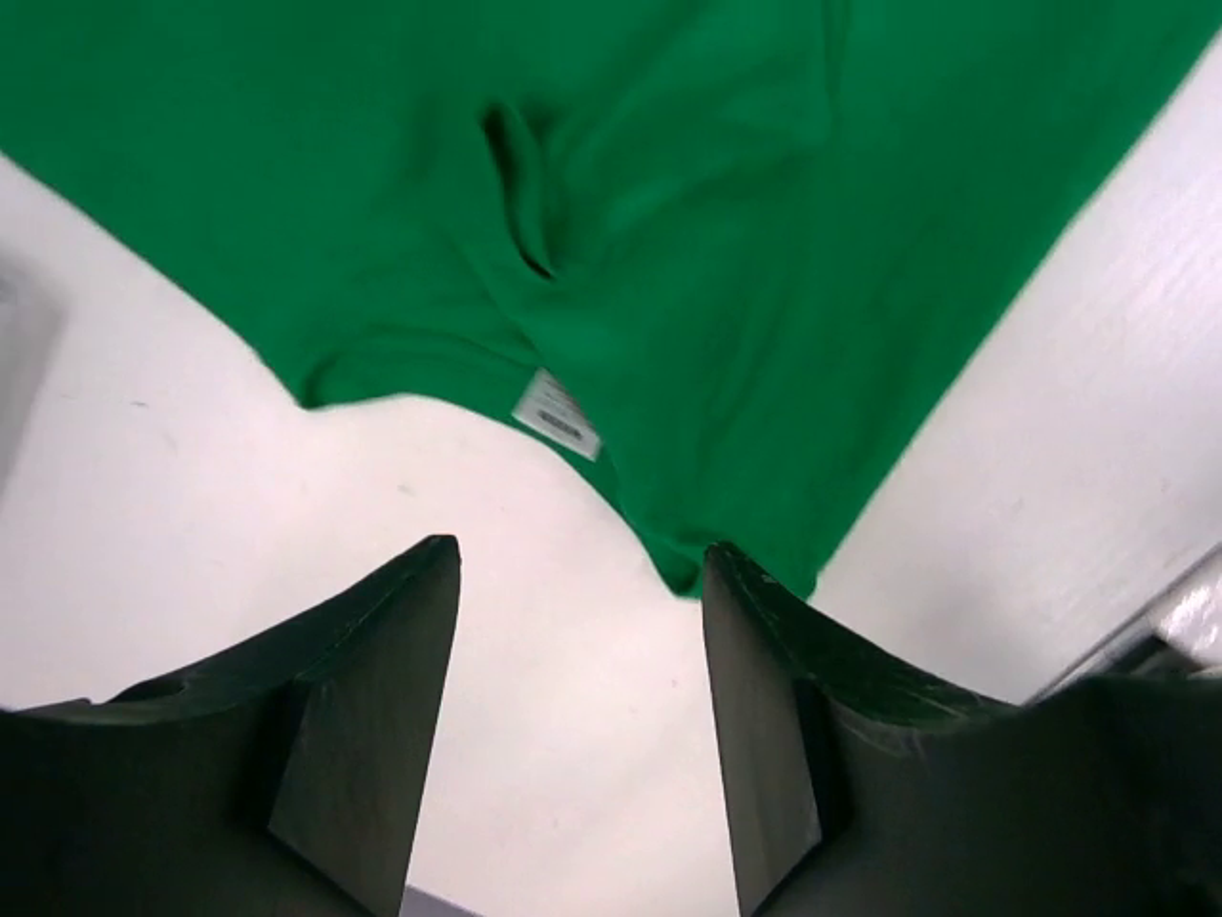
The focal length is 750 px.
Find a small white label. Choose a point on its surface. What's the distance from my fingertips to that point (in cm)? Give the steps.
Where the fingertips would meet: at (575, 555), depth ≈ 14.9 cm
Small white label: at (556, 415), depth ≈ 27.6 cm
Ahead = object depth - fingertip depth = 27.6 - 14.9 = 12.7 cm
Right of the fingertips ≈ -1.2 cm
Down from the fingertips ≈ -3.7 cm
Distance = √(ahead² + right² + down²) = √(12.7² + (-1.2)² + (-3.7)²) = 13.3 cm
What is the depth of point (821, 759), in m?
0.068
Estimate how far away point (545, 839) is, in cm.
39.7
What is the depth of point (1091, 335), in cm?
26.7
